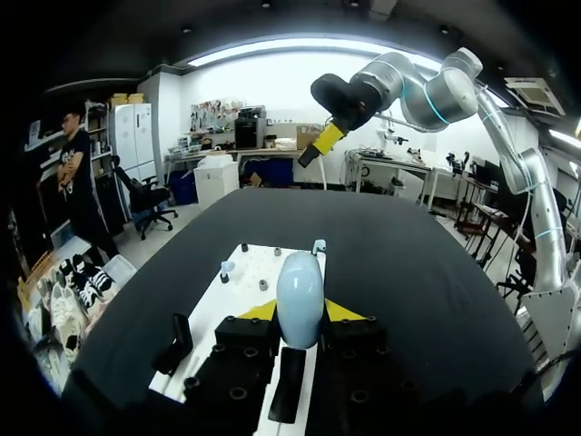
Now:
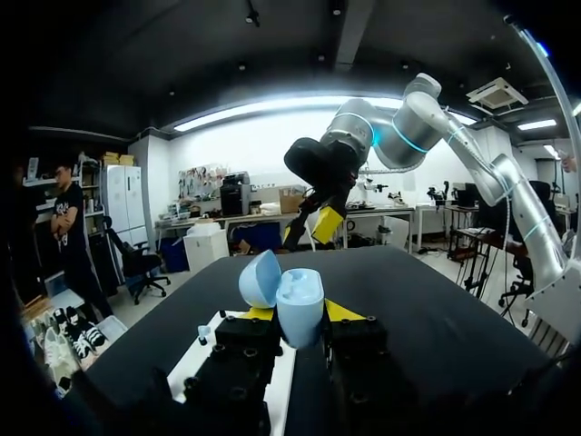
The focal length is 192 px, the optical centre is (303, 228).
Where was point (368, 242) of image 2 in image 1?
[380, 191]
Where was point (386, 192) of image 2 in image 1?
[406, 146]
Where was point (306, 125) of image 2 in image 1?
[332, 66]
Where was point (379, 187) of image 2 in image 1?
[400, 140]
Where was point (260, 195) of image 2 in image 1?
[276, 130]
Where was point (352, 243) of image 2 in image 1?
[364, 189]
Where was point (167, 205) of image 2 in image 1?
[177, 139]
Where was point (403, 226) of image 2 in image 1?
[417, 184]
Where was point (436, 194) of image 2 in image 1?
[454, 162]
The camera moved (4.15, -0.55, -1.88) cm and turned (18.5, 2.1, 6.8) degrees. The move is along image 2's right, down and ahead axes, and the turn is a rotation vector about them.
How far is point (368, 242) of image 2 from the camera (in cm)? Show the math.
Match in image 1: (380, 191)
Lens distortion: small
Without the rotation = (380, 191) rotated by (-18.5, -2.1, -6.8) degrees = (370, 245)
Parallax in y = 245 − 242 = 3 px, too small to triangulate
Depth by eye ≈ 273.4 cm
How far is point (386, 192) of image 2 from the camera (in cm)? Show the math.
Match in image 1: (406, 146)
Lens distortion: too large to triangulate
Depth by eye ≈ 271.1 cm
